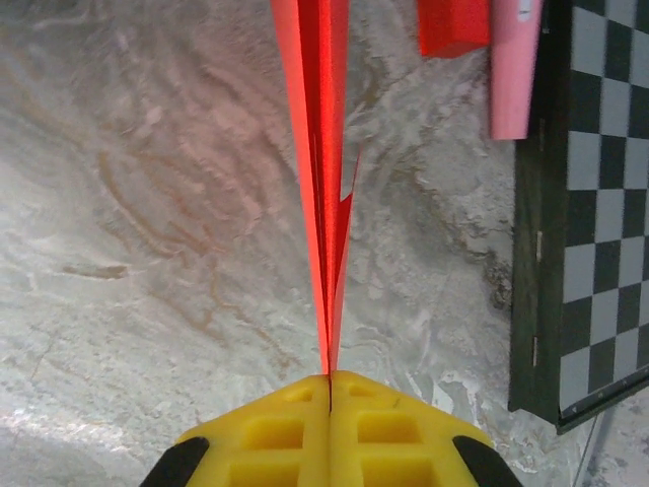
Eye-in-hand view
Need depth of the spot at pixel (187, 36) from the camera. Roughly 17.7 centimetres.
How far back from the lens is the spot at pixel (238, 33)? Roughly 18.9 centimetres.
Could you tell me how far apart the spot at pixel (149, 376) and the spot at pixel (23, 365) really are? Roughly 4.8 centimetres.
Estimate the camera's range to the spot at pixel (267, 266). Roughly 20.7 centimetres.
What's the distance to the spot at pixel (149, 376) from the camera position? Roughly 18.1 centimetres.
